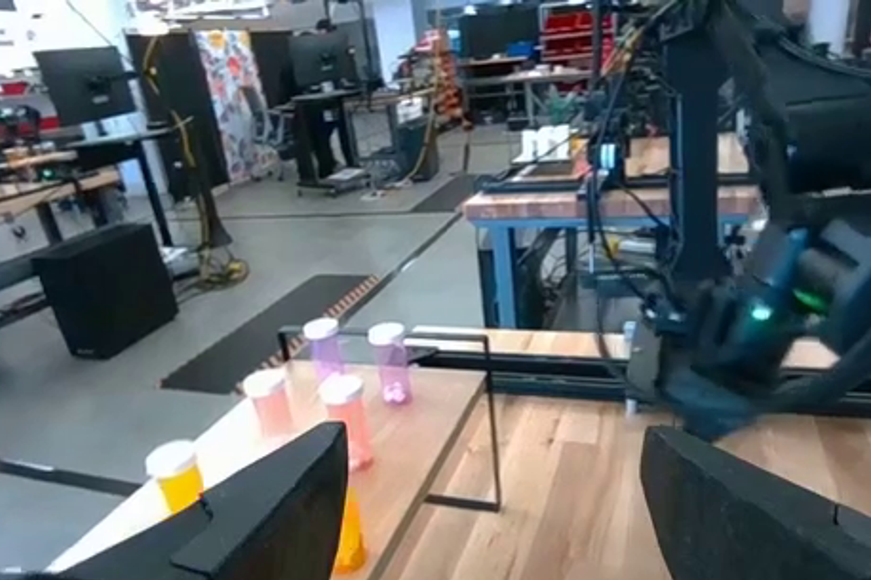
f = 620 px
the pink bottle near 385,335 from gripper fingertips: 36.9 cm
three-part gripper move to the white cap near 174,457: 16.7 cm left; 12.1 cm down; 20.8 cm forward
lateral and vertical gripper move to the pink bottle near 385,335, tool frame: 6.2 cm left; 9.7 cm down
